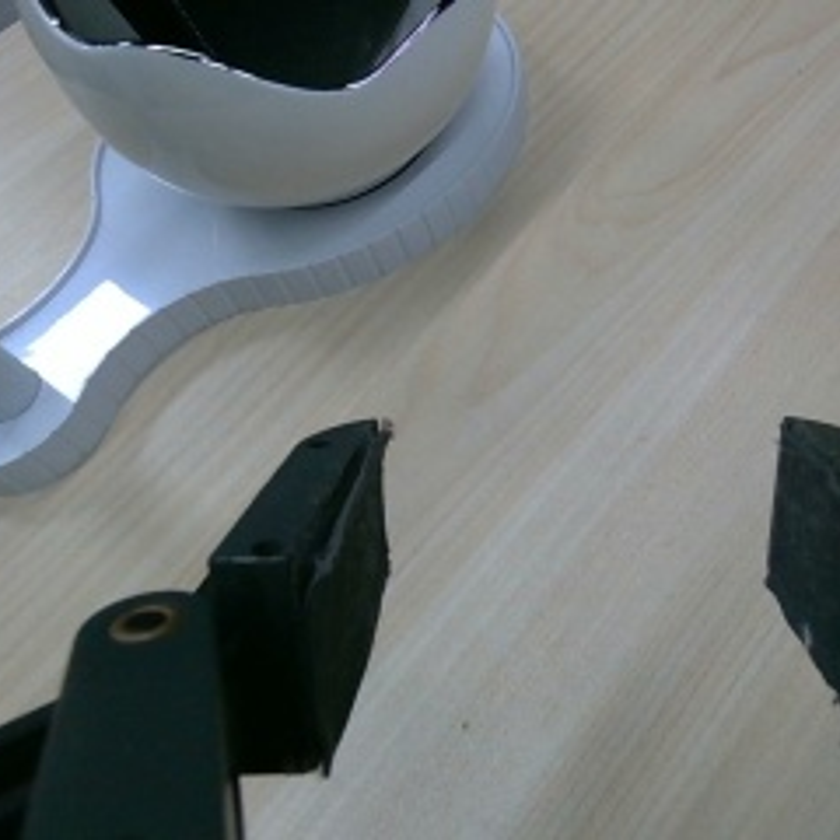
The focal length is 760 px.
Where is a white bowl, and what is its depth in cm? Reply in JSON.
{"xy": [250, 141], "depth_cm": 19.7}
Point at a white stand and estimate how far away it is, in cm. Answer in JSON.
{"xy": [183, 264], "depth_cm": 24.9}
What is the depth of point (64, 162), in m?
0.314
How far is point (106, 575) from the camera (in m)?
0.210
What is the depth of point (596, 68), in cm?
28.8
